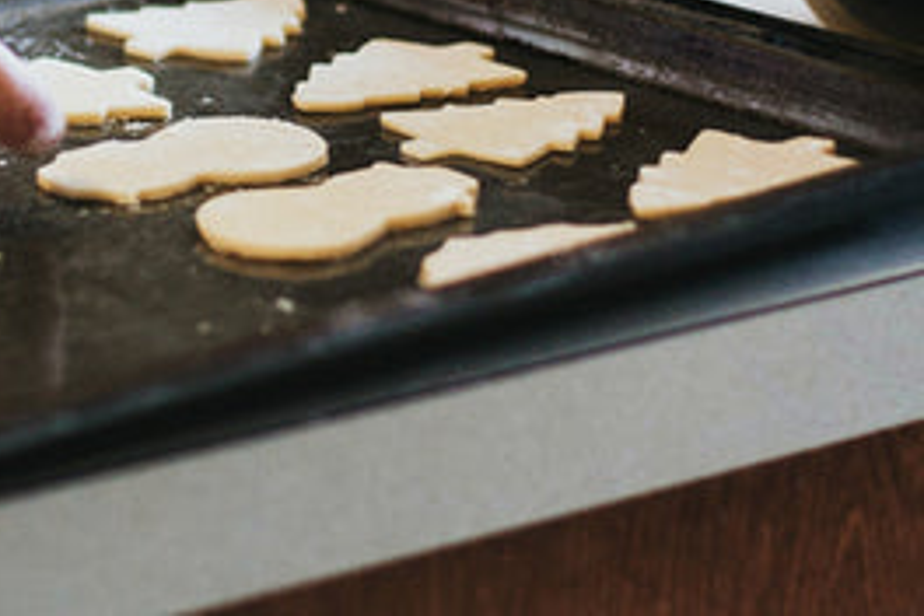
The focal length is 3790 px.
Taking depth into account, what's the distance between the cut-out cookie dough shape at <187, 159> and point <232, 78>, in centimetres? Roughly 9.8 cm
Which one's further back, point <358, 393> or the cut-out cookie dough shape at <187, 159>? The cut-out cookie dough shape at <187, 159>
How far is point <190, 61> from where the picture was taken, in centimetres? Roughly 116.8 cm
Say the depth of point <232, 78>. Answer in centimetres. Roughly 115.3 cm
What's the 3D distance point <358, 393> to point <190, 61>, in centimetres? Roughly 26.4 cm
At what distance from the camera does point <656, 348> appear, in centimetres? Roughly 95.3 cm
